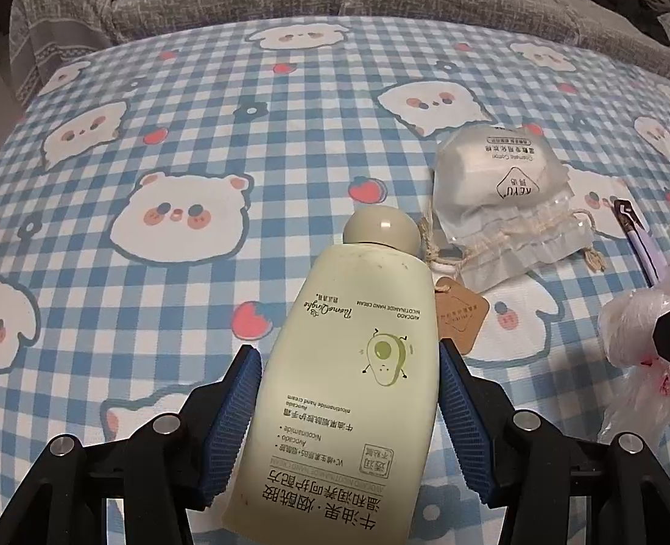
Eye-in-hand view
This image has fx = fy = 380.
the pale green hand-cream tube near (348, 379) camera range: 107 millimetres.
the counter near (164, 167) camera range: 259 millimetres.
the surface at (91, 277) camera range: 210 millimetres.
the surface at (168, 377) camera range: 182 millimetres.
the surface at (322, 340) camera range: 113 millimetres.
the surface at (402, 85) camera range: 322 millimetres.
